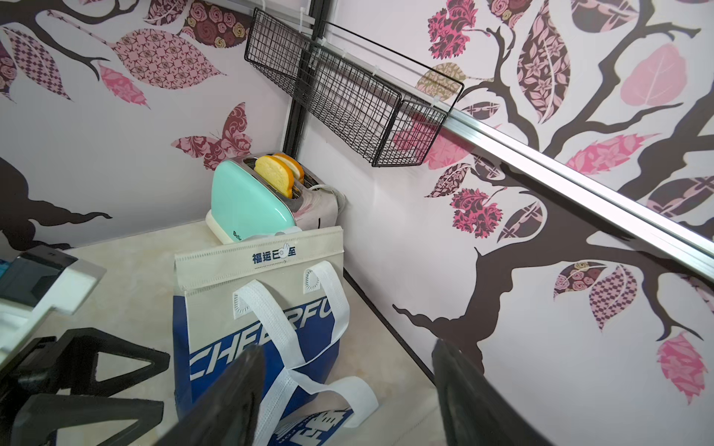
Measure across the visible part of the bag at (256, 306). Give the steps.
True size ≈ 18.9 cm
Edges: (243, 241), (279, 419)
Size in pixels = √((279 - 243)² + (419 - 241)²) = 182 px
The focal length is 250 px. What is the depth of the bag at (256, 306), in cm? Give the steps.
Distance = focal length · true size / size in pixels = 250 · 18.9 / 182 = 26.0 cm
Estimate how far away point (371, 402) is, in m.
0.224
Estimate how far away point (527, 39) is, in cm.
34.1
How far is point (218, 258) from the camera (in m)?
0.215
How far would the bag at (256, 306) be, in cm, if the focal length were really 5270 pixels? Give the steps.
Distance = focal length · true size / size in pixels = 5270 · 18.9 / 182 = 547.3 cm
